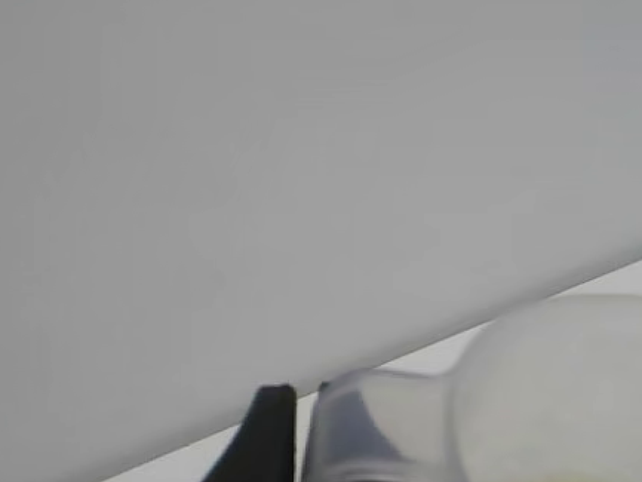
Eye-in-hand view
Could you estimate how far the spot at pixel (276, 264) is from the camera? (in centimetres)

The depth is 41.3 cm.

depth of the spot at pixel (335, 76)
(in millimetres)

Maybe 391 mm.

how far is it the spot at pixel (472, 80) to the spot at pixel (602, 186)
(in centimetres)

Best guess: 14.5 cm.

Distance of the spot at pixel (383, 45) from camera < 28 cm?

No

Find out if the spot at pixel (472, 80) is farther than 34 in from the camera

No

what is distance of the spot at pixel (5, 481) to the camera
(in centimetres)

Close to 38.4 cm.

